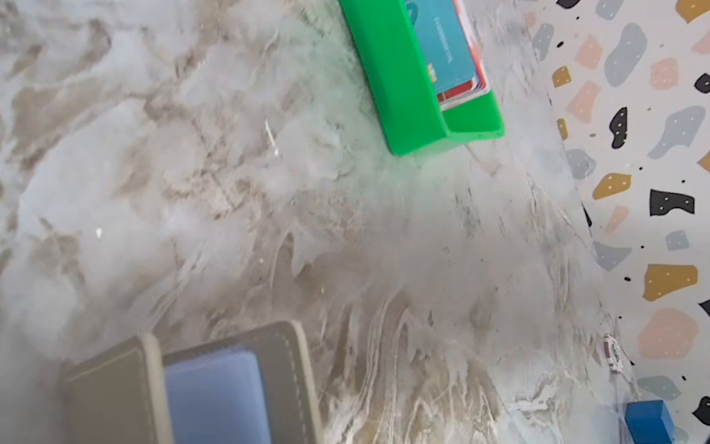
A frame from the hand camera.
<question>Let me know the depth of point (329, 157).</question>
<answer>approximately 11.2 in</answer>
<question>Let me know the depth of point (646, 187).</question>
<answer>approximately 26.5 in</answer>
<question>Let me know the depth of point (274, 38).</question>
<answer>approximately 11.0 in</answer>
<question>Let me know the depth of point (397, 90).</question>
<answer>approximately 12.8 in</answer>
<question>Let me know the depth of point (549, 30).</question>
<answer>approximately 28.7 in</answer>
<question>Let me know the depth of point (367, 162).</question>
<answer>approximately 12.3 in</answer>
